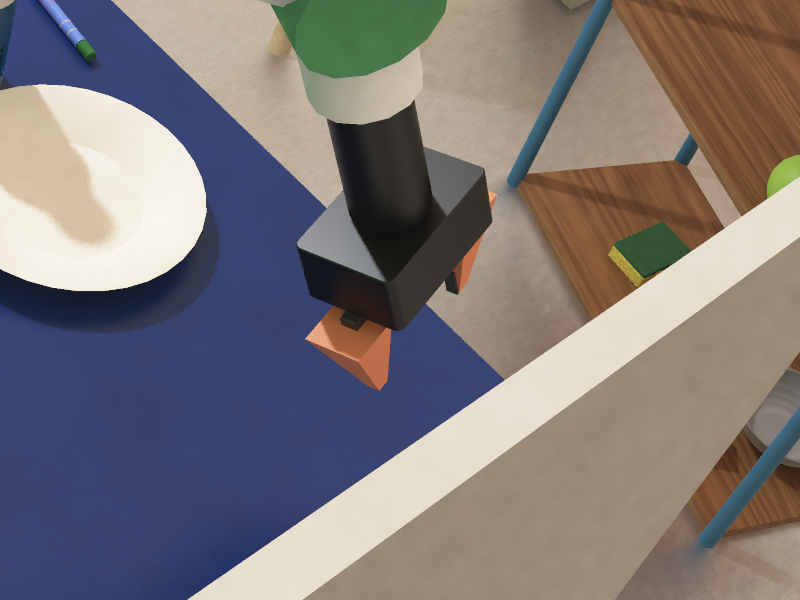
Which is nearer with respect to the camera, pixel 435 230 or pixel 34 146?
pixel 435 230

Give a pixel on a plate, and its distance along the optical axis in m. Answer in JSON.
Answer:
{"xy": [92, 191], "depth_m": 1.080}

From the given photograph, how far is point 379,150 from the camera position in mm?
821

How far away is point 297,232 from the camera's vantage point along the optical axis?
111.5cm

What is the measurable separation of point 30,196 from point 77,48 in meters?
0.13

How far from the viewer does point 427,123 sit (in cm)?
230.3

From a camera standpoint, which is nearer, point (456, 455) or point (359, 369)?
point (456, 455)

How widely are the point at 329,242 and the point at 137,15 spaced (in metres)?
1.47

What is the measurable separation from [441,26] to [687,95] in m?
0.54

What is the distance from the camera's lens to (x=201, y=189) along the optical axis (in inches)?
42.92

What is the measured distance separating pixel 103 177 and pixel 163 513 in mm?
230

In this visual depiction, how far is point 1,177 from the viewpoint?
3.498 feet

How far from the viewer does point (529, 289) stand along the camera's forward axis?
2.17 m

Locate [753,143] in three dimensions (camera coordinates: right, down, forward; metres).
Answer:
(0.373, -0.165, 1.958)

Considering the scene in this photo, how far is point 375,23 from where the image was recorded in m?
0.75

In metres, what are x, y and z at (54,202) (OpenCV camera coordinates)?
(-0.198, -0.056, 1.066)

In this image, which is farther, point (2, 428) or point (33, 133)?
point (33, 133)

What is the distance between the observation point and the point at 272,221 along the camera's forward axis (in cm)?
111.4
